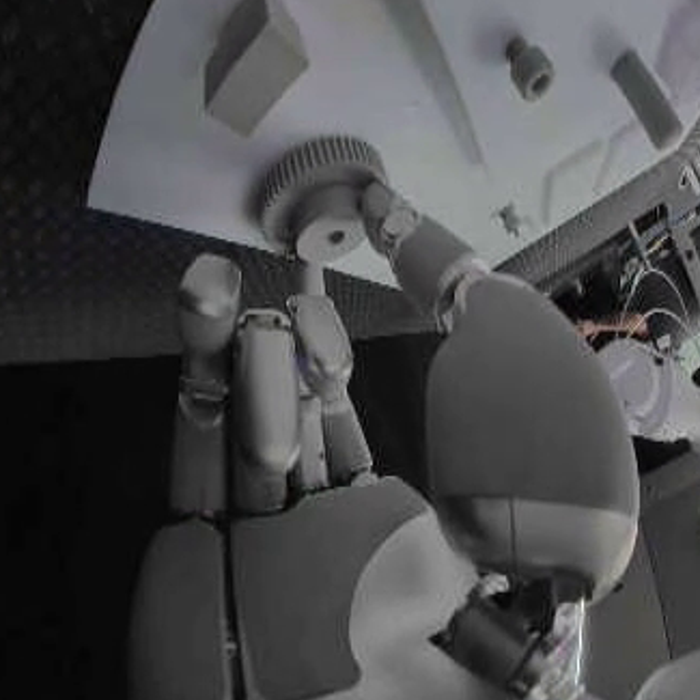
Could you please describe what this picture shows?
A grey robotic hand reaches toward a ridged, gear-like part at the edge of a pale table, with a few other small parts on the table and some wiring visible at the right.

Depth to point (597, 104), please. Measure in mm.
~92mm

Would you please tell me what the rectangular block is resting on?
The rectangular block is resting on the pale tabletop.

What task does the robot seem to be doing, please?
The robot seems to be grasping or handling a gear-like part with its fingers.

